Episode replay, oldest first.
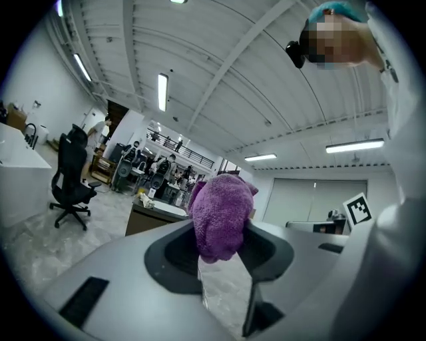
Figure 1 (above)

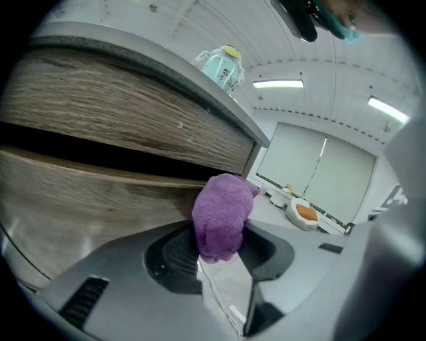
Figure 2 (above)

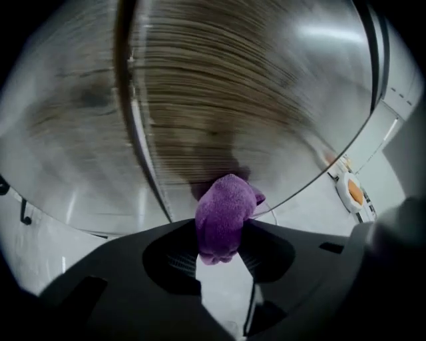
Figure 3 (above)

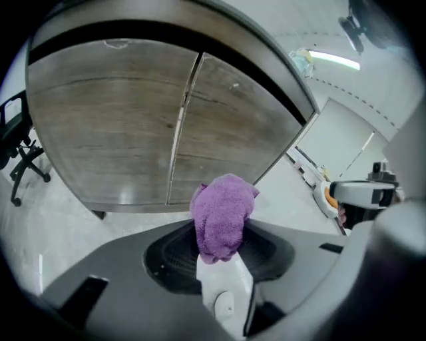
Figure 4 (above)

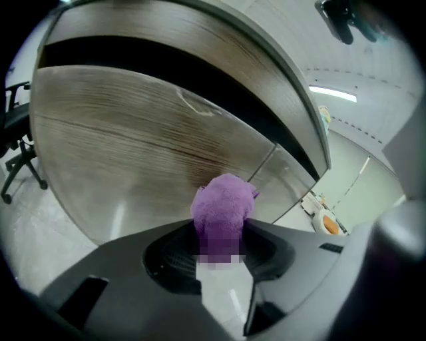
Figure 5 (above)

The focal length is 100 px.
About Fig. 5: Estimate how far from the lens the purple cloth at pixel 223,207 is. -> 0.08 meters
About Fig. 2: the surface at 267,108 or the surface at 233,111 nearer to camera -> The surface at 233,111
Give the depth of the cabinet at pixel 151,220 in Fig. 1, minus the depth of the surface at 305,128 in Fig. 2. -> -1.68 meters
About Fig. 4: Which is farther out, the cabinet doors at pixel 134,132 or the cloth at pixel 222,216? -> The cabinet doors
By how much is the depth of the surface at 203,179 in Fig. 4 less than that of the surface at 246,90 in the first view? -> 1.13 meters
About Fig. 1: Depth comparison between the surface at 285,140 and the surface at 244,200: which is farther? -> The surface at 285,140
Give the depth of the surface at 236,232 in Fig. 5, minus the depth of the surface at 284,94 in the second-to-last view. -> -0.10 meters
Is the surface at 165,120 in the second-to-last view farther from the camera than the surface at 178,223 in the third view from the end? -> Yes
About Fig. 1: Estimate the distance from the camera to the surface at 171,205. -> 1.28 meters
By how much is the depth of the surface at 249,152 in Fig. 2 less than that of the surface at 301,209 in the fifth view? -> 1.98 meters
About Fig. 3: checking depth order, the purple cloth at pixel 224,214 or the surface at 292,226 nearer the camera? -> The purple cloth at pixel 224,214
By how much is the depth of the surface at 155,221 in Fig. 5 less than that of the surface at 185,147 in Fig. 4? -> 0.05 meters
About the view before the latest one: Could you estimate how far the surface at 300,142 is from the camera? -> 2.87 meters
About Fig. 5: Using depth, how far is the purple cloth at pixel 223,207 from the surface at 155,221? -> 0.18 meters
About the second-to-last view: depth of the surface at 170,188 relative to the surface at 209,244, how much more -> 0.24 meters
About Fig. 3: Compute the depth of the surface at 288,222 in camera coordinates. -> 0.62 meters
